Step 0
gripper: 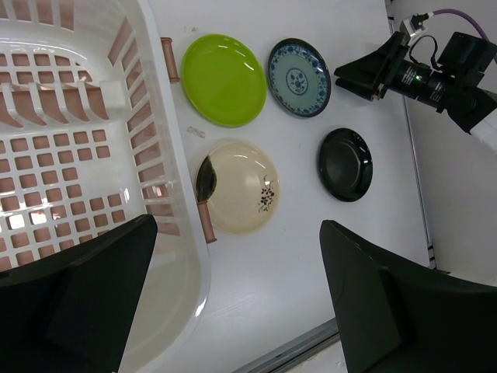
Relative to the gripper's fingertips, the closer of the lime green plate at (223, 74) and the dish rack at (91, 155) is the dish rack.
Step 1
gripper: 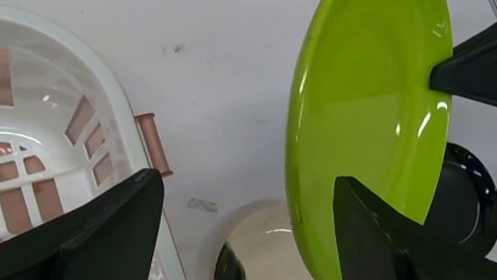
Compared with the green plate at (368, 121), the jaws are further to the left in the image.
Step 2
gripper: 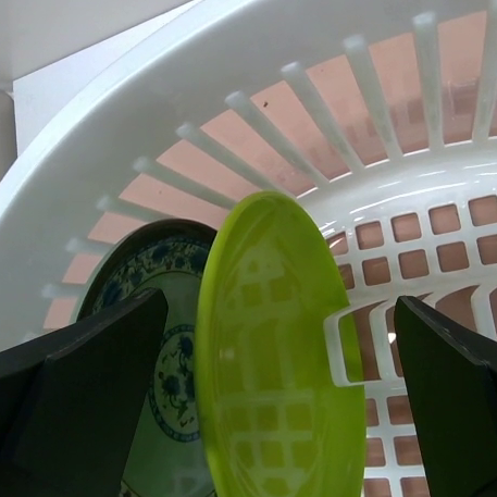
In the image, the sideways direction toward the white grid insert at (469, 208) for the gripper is right.
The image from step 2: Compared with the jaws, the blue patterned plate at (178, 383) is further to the left in the image.
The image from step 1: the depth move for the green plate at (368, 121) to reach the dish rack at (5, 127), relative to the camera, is farther
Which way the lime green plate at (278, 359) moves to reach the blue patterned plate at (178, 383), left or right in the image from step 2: left.
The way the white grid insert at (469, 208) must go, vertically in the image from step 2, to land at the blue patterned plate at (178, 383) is down.
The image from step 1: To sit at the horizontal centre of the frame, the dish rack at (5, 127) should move right.
